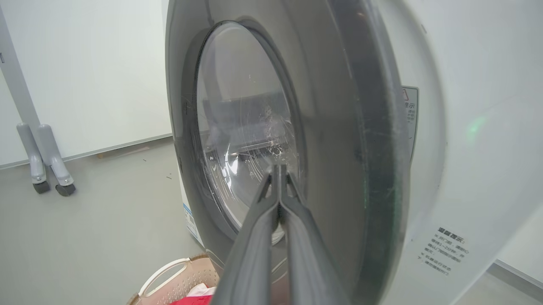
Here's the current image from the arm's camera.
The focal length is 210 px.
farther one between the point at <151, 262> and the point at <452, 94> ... The point at <151, 262>.
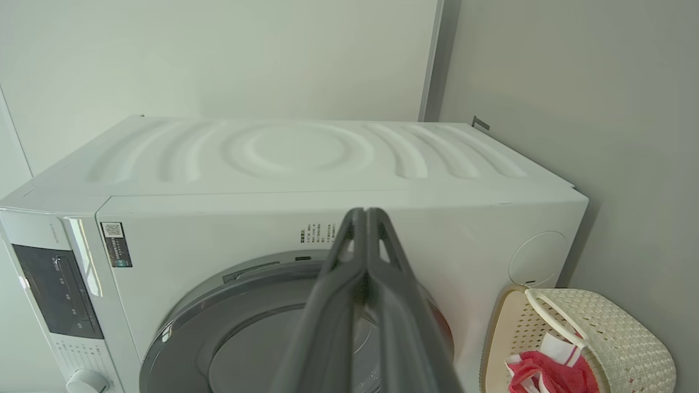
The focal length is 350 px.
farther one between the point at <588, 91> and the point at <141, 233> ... The point at <588, 91>.
